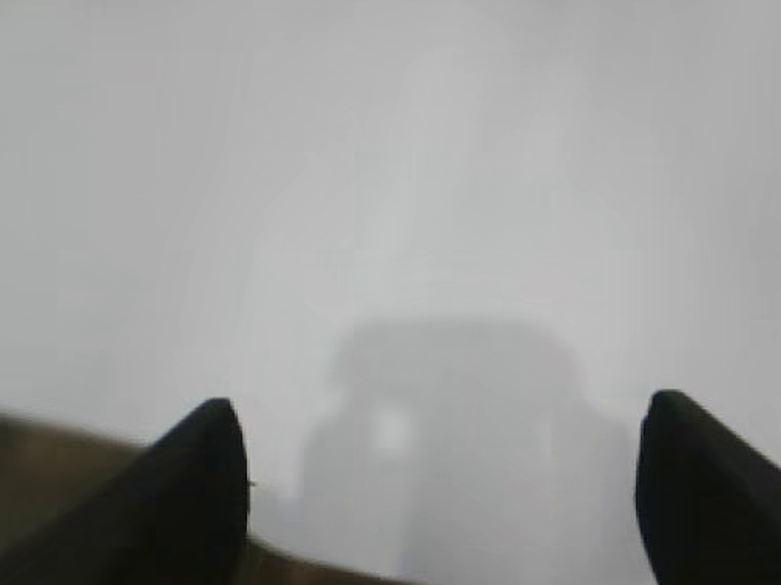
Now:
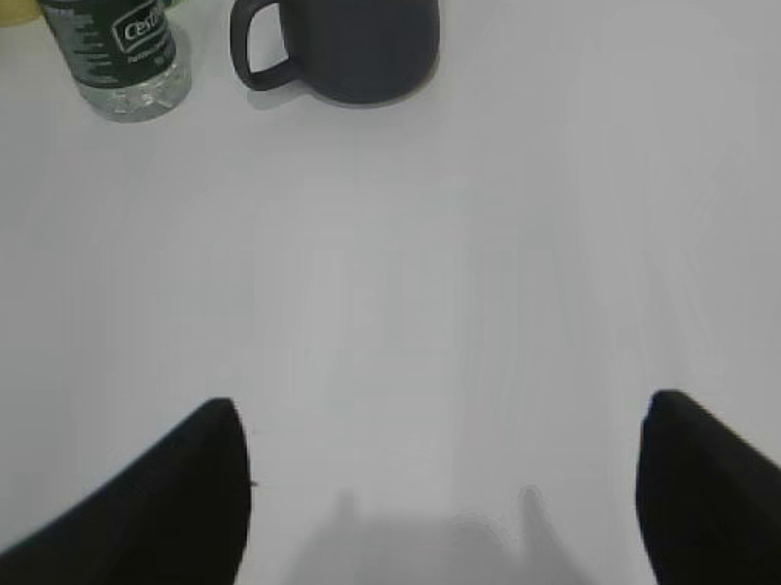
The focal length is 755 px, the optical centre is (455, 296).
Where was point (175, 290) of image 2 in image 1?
[294, 104]
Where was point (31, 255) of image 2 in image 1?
[147, 25]
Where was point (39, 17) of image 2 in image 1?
out of view
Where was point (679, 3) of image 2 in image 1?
out of view
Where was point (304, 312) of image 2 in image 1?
[430, 164]
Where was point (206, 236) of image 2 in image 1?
[337, 46]
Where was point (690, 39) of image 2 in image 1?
out of view
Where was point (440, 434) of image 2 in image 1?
[552, 342]
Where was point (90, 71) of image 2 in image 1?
out of view
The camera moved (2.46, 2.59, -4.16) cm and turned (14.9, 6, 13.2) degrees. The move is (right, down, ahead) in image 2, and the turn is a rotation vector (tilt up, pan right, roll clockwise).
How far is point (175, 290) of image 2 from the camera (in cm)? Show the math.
Same point in image 1: (294, 104)
Lens distortion: small
Without the rotation = (294, 104) rotated by (-14.9, -6, -13.2) degrees = (197, 351)
Parallax in y = 351 − 290 = 61 px
Pixels from centre = 351 − 296 = 55 px
Depth = (focal length × move down − pixels from centre × move ahead) / parallax = (755 × 2.59 − 55 × (-4.16)) / 61 = (1955.45 − (-228.8)) / 61 = 2184.25 / 61 = 35.8 cm
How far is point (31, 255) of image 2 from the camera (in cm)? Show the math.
Same point in image 1: (147, 25)
Lens distortion: small
Without the rotation = (147, 25) rotated by (-14.9, -6, -13.2) degrees = (35, 308)
Parallax in y = 308 − 255 = 53 px
Pixels from centre = 308 − 296 = 12 px
Depth = (focal length × move down − pixels from centre × move ahead) / parallax = (755 × 2.59 − 12 × (-4.16)) / 53 = (1955.45 − (-49.92)) / 53 = 2005.37 / 53 = 37.8 cm
